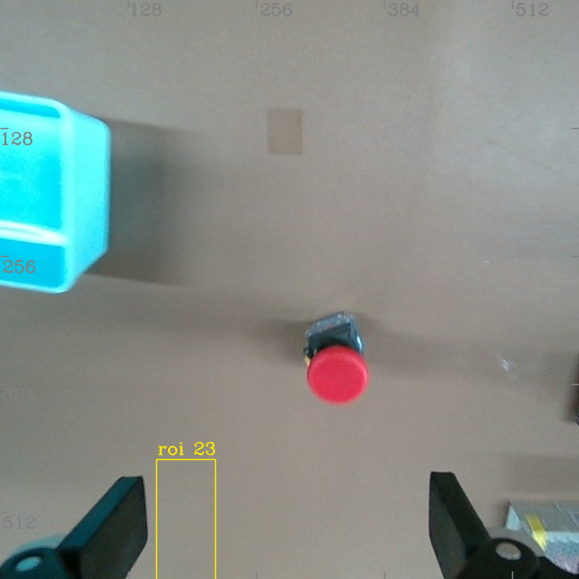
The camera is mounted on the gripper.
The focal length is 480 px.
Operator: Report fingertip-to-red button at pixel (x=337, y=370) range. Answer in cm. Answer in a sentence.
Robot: The straight-line distance between the gripper tips and the red button at pixel (x=337, y=370) is 13.9 centimeters.
